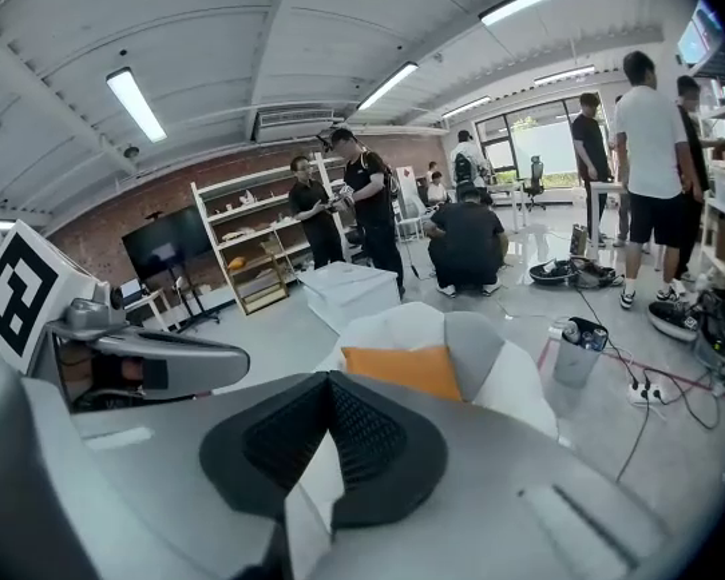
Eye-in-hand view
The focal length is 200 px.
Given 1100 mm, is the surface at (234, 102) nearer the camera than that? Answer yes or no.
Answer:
no
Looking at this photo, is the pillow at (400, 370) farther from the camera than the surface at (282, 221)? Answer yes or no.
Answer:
no
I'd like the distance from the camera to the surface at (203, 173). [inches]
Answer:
94.3 in
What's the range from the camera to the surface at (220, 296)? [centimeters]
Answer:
296.3 cm
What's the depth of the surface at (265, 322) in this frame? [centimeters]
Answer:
222.8 cm
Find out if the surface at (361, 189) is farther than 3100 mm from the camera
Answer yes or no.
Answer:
no
